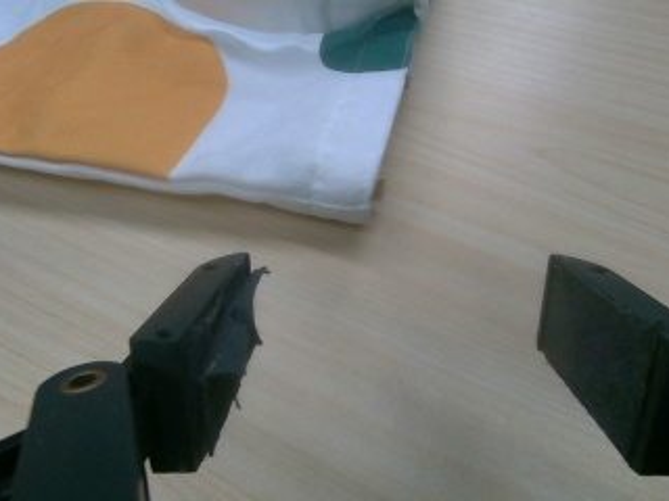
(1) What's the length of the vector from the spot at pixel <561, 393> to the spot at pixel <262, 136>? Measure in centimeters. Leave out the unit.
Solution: 14.9
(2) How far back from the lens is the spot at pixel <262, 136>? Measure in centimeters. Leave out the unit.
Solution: 19.5
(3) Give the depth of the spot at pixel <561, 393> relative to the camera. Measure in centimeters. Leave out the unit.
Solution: 13.6
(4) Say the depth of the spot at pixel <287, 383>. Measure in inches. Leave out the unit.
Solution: 5.6
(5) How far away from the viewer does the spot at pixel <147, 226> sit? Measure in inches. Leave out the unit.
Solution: 7.1
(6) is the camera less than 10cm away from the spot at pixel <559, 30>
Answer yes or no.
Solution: no
